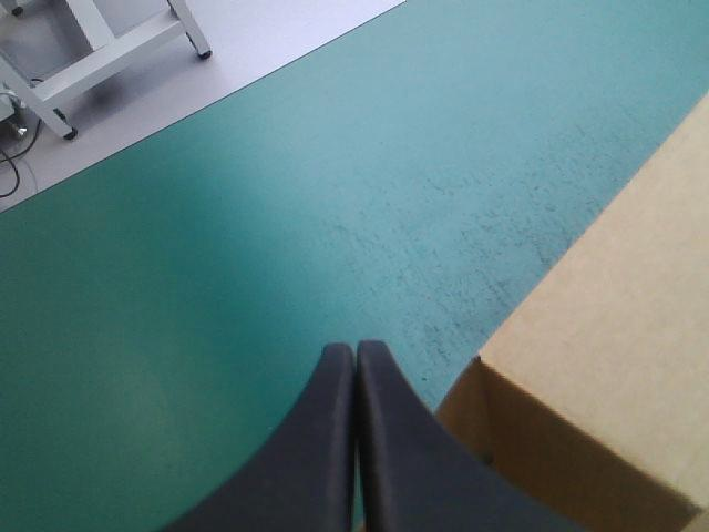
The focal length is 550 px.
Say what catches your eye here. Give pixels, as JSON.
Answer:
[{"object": "box", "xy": [620, 334]}]

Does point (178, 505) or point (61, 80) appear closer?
point (178, 505)

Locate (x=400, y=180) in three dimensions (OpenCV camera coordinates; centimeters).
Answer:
(5.0, -5.9, 54.6)

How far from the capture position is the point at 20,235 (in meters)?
0.62

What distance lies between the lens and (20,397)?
50.9cm

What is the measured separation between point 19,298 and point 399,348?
40.0 cm

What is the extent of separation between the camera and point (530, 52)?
0.60m

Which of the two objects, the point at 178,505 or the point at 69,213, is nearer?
the point at 178,505

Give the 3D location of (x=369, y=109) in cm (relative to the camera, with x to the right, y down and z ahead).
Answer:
(2.1, -14.3, 60.5)

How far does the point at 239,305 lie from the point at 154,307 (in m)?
0.09

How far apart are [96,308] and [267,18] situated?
5.663 ft

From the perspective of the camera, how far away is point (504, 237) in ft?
1.61

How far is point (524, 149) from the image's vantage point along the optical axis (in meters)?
0.53

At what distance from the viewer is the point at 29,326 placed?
55.0 cm

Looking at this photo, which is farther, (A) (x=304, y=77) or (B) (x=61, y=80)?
(B) (x=61, y=80)

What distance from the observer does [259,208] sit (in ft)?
1.86

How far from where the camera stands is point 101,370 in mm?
506

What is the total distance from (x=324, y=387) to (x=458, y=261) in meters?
0.41
